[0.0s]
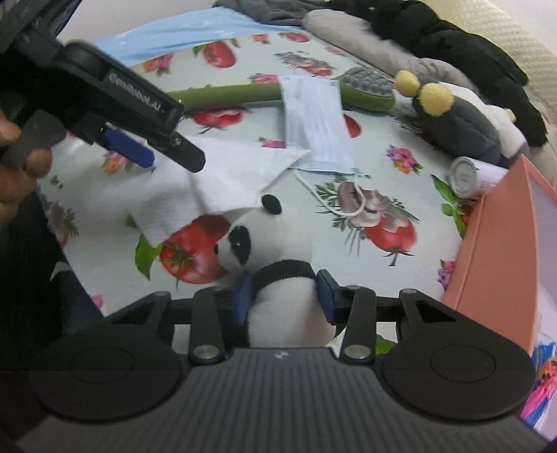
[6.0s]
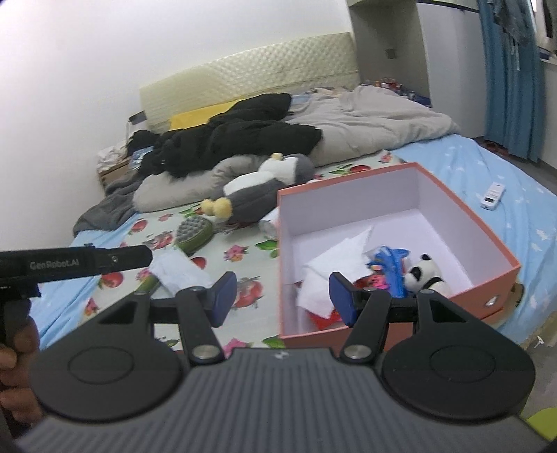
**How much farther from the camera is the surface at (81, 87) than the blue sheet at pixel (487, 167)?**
Around 79.4cm

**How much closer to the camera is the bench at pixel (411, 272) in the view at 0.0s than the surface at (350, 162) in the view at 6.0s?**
60.8cm

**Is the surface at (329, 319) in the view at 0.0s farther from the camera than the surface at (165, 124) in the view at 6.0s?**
No

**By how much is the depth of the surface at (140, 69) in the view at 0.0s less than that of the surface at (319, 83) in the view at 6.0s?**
161.3cm

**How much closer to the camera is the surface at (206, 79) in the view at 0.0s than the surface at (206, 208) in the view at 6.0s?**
30.0cm

